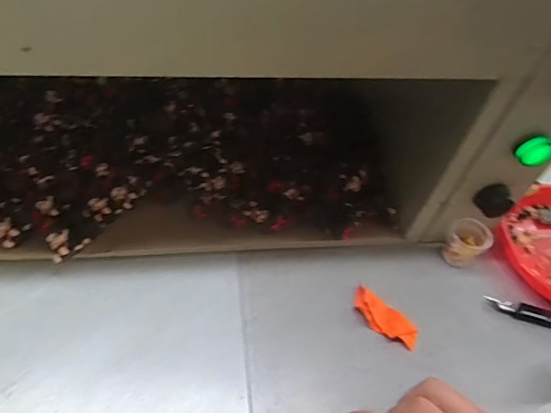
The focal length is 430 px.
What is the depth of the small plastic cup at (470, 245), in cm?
46.1
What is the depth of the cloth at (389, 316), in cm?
41.6
